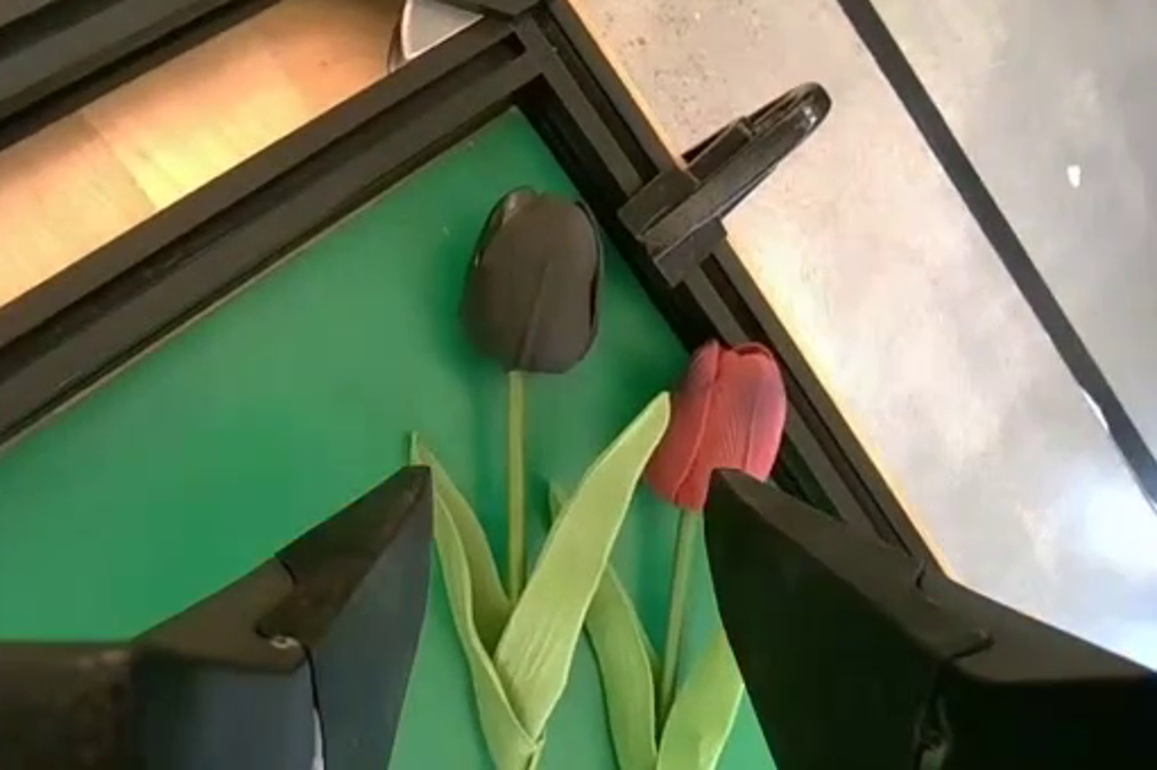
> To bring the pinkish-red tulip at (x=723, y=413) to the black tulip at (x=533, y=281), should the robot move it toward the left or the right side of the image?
Left
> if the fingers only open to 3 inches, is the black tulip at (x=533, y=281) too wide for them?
No
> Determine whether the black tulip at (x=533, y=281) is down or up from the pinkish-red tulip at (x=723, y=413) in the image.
Up
